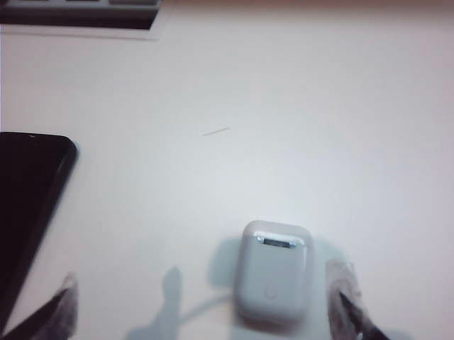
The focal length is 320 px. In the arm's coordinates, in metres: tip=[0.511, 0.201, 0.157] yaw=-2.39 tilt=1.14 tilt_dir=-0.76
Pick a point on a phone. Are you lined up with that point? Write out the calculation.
Phone: pixel (37, 162)
Spot straight below the gripper: (236, 338)
Offset right in the image ≈ -0.153 m
Offset up in the image ≈ 0.116 m
Image right, in the arm's axes = (cos(yaw), sin(yaw)) = (cos(-2.39), sin(-2.39)) = (-0.731, -0.683)
Image up, in the arm's axes = (-sin(yaw), cos(yaw)) = (0.683, -0.731)
Move = offset right · image right + offset up · image up = -0.153 · (-0.731, -0.683) + 0.116 · (0.683, -0.731) = (0.191, 0.020) m
New position = tip + move = (0.511, 0.201) + (0.191, 0.020) = (0.702, 0.221) m
Length of the move = √(0.191² + 0.020²) = 0.192 m
Lined up (within 0.02 m)? 0.192 ≥ 0.02, so no
